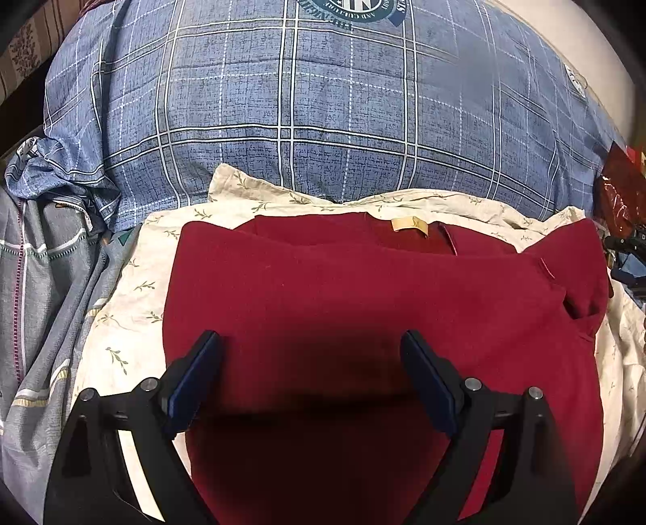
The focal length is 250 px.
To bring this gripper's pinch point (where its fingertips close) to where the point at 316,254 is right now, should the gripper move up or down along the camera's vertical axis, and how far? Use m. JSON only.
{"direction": "up", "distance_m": 0.041}

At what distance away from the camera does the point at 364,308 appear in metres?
0.135

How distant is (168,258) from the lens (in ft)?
0.698

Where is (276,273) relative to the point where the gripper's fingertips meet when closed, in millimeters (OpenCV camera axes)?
(-21, -29, 22)

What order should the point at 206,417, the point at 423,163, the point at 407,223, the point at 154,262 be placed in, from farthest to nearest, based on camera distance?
the point at 423,163 > the point at 407,223 > the point at 154,262 > the point at 206,417

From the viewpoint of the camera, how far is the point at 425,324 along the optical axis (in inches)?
5.04

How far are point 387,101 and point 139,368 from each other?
1.160 ft

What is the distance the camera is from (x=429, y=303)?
5.38 inches

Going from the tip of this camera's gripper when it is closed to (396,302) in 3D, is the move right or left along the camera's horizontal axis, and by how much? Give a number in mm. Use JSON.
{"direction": "right", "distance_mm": 50}

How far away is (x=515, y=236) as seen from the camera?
0.281m

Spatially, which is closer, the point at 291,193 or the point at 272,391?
the point at 272,391

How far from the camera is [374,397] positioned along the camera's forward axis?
10.8 cm

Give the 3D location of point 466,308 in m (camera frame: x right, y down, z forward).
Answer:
(0.100, 0.029, 0.136)

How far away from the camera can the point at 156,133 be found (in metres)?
0.224

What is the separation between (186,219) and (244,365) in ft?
0.685

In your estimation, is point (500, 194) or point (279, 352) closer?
point (279, 352)

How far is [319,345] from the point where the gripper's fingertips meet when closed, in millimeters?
12

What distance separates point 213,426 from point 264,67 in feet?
1.082

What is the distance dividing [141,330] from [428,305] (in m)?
0.191

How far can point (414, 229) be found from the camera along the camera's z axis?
24.0 cm

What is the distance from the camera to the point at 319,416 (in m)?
0.106

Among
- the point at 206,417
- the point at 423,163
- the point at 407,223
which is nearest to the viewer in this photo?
the point at 206,417

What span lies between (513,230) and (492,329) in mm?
274

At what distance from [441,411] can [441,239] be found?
8.73 inches

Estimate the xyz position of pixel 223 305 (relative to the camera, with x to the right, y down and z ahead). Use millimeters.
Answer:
(-50, 24, 136)

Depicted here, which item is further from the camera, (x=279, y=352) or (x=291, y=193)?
(x=291, y=193)

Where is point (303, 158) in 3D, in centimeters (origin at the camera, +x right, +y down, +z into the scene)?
(-0.9, -11.9, 26.4)
